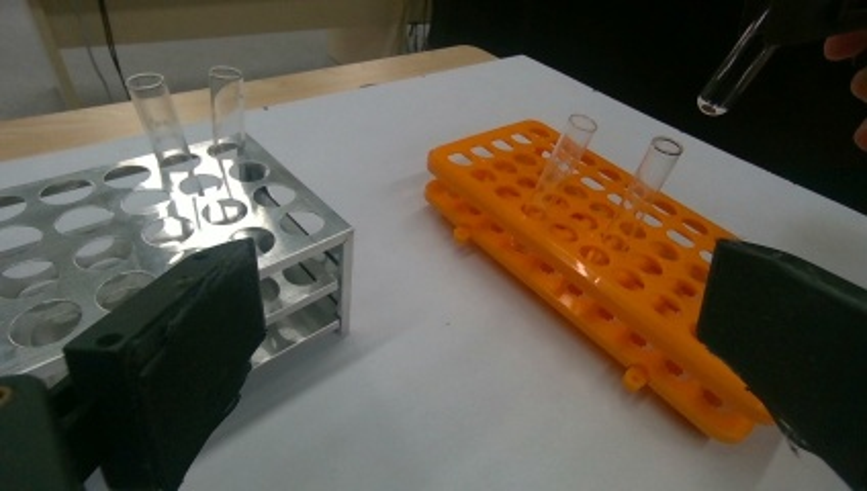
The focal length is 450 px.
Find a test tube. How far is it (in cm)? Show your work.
Pixel: (146, 84)
Opposite edges: (143, 74), (173, 161)
Span in pixels = √((173 - 143)² + (161 - 74)²) = 92 px
Actual span ≈ 3.9 cm
Distance = focal length · actual span / span in pixels = 450 · 3.9 / 92 = 19.1 cm
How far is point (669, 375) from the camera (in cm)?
23.0
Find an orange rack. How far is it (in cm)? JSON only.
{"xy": [624, 293], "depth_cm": 23.0}
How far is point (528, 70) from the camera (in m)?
0.594
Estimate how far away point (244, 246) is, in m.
0.083
